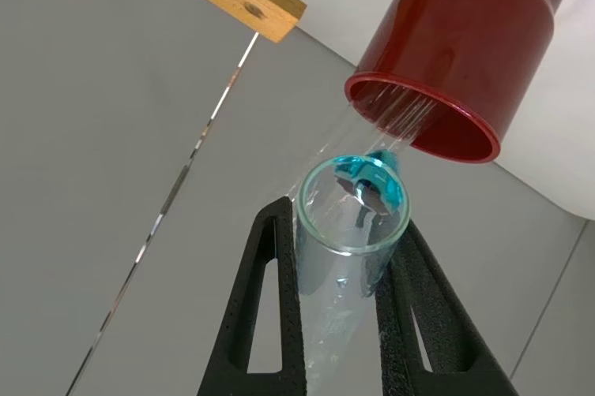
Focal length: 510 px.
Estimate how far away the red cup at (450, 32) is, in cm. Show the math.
Actual size ~ 7.3 cm
Opposite edges: (390, 6), (534, 70)
Apparent size = sqrt((534 - 390)**2 + (70 - 6)**2) = 158 px
Distance = focal length * actual size / apparent size = 510 * 7.3 / 158 = 23.6 cm
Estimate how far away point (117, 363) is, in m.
0.436
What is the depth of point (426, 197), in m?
0.503
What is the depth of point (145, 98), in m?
0.414
